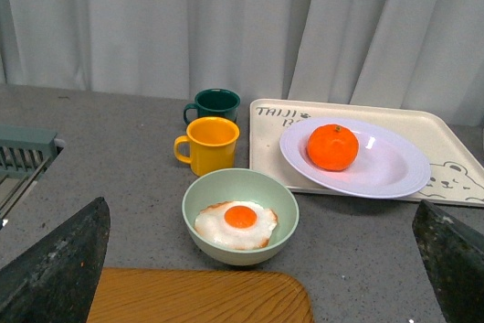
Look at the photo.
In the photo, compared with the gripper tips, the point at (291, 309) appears lower.
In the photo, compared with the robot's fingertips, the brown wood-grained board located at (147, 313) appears lower.
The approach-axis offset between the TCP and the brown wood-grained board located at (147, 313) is 0.144 m.
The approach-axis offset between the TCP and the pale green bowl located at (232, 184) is 0.308 m.
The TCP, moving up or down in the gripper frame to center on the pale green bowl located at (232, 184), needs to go 0.217 m down.
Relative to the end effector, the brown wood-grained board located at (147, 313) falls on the left.
